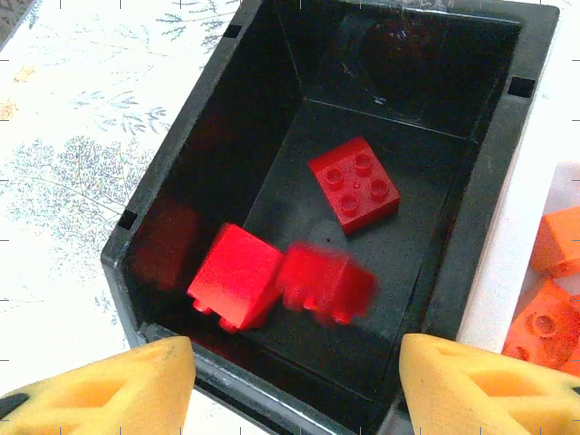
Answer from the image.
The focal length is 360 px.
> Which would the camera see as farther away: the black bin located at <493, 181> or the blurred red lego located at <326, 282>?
The blurred red lego
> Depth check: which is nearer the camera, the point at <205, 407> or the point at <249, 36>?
The point at <249, 36>
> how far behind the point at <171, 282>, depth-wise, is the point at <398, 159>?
36mm
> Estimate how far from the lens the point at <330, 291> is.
147mm
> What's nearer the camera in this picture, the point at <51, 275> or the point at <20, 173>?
The point at <51, 275>
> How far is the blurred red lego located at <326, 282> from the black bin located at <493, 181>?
74mm
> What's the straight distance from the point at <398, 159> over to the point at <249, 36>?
99mm
